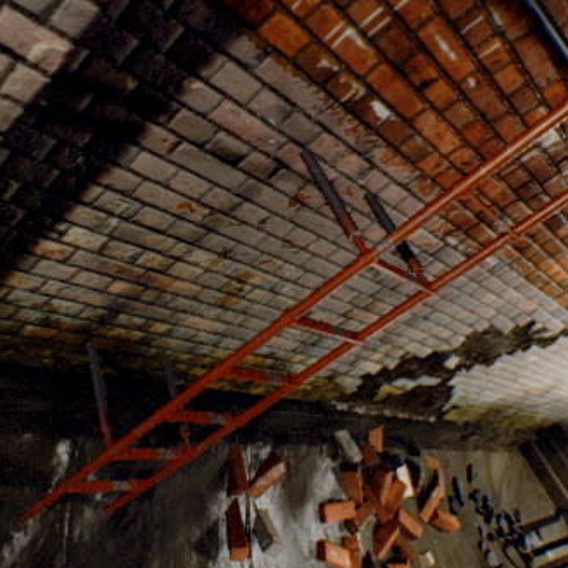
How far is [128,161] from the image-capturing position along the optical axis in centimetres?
159

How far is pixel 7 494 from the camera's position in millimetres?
2285

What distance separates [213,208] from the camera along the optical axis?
1912mm

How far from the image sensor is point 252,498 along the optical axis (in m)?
3.54

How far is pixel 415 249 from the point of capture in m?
2.69

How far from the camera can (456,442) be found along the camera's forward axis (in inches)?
249

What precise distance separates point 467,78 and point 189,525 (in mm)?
2585

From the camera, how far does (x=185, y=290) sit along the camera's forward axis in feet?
7.47

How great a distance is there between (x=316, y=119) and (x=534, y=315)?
113 inches

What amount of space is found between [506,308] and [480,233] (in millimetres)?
1172

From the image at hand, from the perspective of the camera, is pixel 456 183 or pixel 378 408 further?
pixel 378 408

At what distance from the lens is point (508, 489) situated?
23.5ft

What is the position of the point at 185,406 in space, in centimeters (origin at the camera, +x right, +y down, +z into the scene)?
(-54, 65, 299)

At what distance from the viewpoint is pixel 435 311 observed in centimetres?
343

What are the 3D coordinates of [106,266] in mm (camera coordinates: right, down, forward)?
(-656, -67, 1957)

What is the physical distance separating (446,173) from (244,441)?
6.91 ft

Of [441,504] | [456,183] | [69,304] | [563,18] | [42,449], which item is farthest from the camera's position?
[441,504]

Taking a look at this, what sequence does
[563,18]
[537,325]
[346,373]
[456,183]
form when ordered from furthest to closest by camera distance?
[537,325] > [346,373] > [563,18] > [456,183]

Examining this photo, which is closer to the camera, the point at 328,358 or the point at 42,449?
the point at 328,358

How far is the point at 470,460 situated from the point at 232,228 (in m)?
5.32

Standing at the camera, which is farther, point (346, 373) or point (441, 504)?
point (441, 504)

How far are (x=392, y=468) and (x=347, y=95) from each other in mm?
3987

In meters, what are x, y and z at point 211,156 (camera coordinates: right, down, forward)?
(-0.23, -0.41, 1.70)
